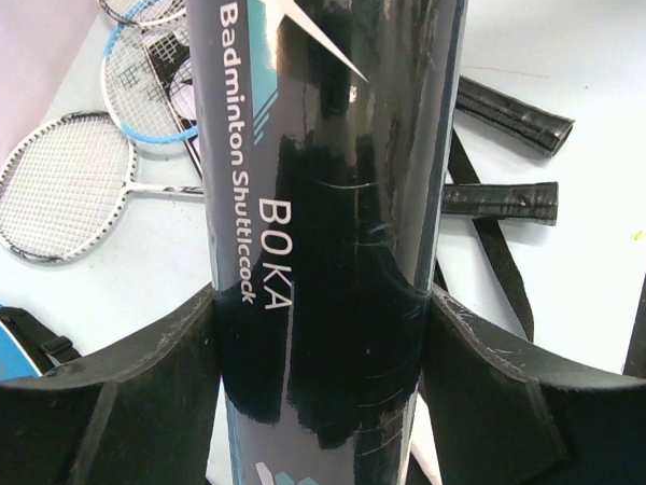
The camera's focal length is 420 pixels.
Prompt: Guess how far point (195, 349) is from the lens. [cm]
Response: Roughly 10.1 centimeters

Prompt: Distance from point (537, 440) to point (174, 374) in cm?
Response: Roughly 6.8 centimeters

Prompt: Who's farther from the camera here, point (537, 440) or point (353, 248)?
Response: Point (353, 248)

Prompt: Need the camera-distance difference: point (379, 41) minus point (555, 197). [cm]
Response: Roughly -20.4 centimeters

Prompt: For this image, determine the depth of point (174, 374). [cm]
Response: Roughly 8.8 centimeters

